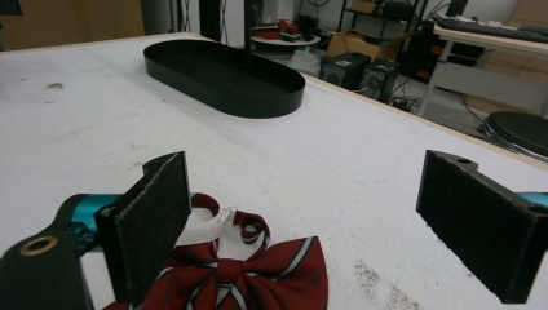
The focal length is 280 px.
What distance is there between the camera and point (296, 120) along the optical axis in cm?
38.5

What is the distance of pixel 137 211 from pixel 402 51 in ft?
10.102

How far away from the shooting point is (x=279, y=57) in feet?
9.217

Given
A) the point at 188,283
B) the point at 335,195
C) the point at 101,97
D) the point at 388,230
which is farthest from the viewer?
the point at 101,97

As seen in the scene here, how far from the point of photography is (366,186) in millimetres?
285

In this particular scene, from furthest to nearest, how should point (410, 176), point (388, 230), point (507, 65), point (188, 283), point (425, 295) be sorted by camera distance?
point (507, 65), point (410, 176), point (388, 230), point (425, 295), point (188, 283)

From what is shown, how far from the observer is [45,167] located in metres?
0.258

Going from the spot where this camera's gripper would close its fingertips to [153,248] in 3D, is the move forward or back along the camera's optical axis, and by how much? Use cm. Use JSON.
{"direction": "back", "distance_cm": 3.7}

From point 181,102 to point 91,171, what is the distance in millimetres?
160

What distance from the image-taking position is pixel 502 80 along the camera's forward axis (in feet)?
4.984

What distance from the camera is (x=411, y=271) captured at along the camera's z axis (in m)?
0.208

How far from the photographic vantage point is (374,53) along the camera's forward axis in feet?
7.720

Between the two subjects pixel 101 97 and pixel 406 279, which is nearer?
pixel 406 279

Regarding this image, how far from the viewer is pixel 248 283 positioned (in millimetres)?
174

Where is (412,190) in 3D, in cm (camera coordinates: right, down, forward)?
(14.3, 3.7, 28.8)

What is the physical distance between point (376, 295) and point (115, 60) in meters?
0.538

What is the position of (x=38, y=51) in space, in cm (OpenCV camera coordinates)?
(-42.6, -18.8, 50.5)

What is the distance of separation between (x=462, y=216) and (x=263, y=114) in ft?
1.016

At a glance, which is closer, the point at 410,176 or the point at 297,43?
the point at 410,176

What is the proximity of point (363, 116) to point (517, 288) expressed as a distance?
0.370 meters

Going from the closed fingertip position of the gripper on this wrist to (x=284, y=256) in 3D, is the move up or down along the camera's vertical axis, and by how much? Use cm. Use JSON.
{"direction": "down", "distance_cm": 6.1}

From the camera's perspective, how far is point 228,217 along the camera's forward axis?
0.211m

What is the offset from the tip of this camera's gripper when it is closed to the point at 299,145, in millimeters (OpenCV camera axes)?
(21, -17, 222)

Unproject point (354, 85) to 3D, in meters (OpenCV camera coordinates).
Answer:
(0.505, -0.428, 1.750)

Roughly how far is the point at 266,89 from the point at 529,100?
5.572ft

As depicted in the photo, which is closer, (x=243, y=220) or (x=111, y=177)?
(x=243, y=220)

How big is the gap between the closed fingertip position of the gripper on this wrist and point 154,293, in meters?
0.119
